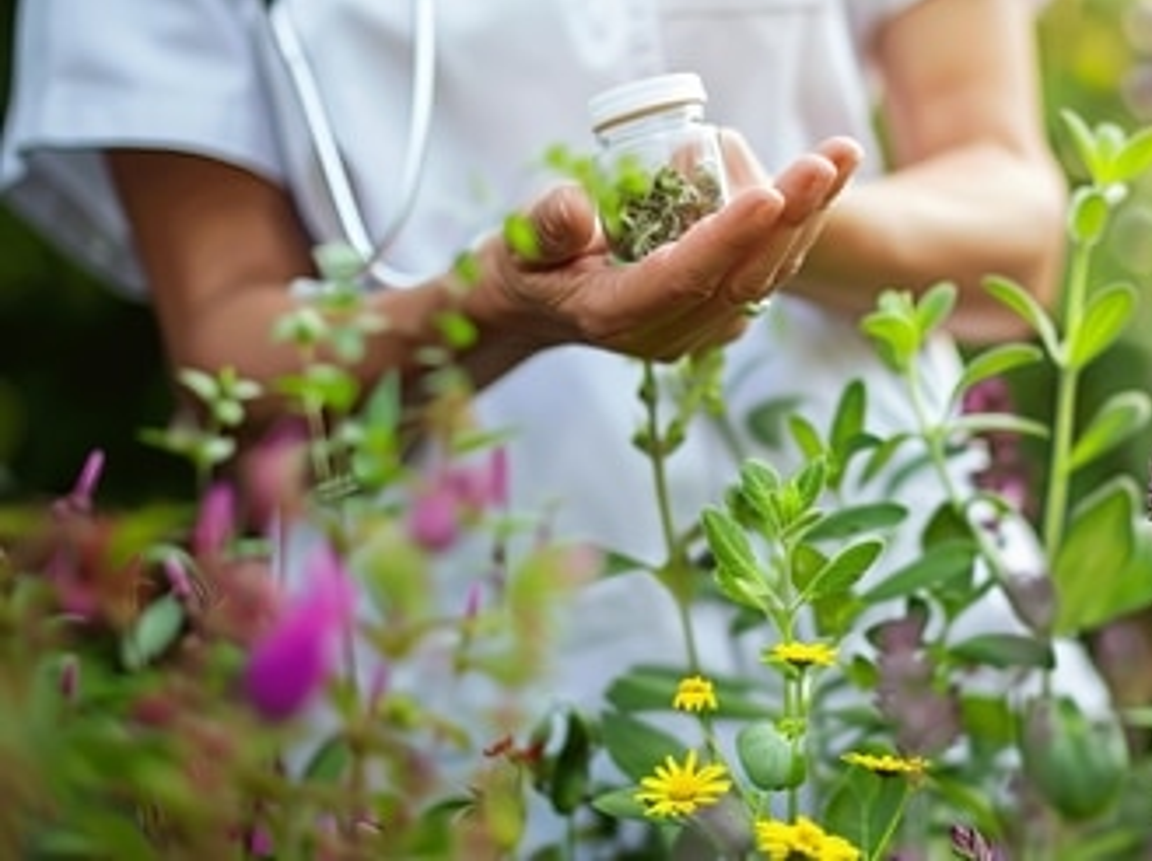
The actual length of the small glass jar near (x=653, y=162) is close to 0.07 m.
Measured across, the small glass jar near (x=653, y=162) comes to 0.05 m.
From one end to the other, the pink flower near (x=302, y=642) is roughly 0.05 m.
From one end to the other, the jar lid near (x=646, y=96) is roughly 0.04 m.
